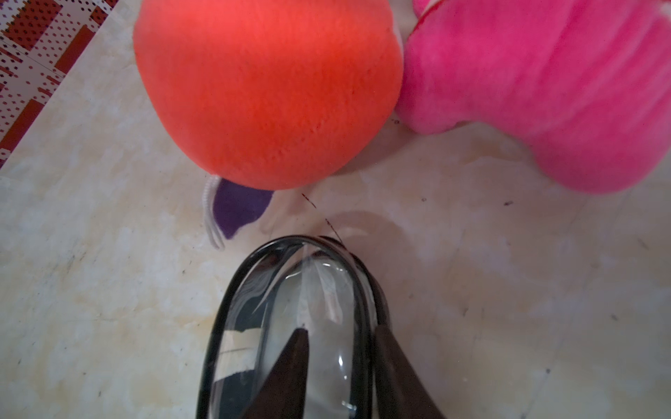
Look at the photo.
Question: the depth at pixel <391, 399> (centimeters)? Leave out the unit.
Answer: 6.2

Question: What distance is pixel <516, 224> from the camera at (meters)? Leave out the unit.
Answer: 0.119

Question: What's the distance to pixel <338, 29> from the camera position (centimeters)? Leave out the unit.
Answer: 7.3

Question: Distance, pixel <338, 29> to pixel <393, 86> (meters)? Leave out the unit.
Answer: 0.029

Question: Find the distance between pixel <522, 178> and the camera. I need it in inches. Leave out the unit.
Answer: 4.9

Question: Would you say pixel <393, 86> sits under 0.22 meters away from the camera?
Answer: Yes

